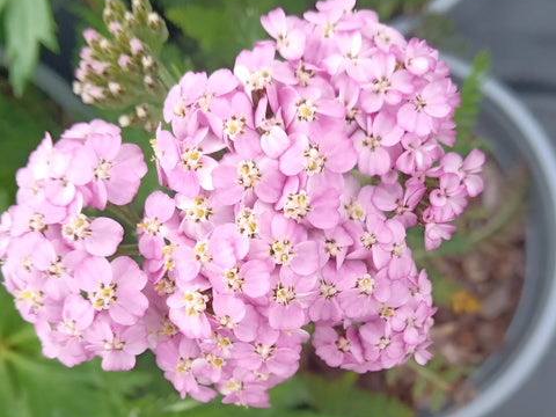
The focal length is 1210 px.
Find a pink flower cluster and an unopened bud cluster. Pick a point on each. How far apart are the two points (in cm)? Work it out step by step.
Pink flower cluster: at (302, 205), depth ~ 24.6 cm
Unopened bud cluster: at (124, 61), depth ~ 27.6 cm
Difference in the image plane ~ 5.4 cm
Depth difference = 27.6 - 24.6 = 3.0 cm
Straight-line distance = sqrt(difference in the image plane**2 + depth difference**2) = sqrt(5.4**2 + 3.0**2) = 6.2 cm
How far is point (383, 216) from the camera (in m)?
0.258
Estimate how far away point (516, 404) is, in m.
0.439
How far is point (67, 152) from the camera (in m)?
0.258
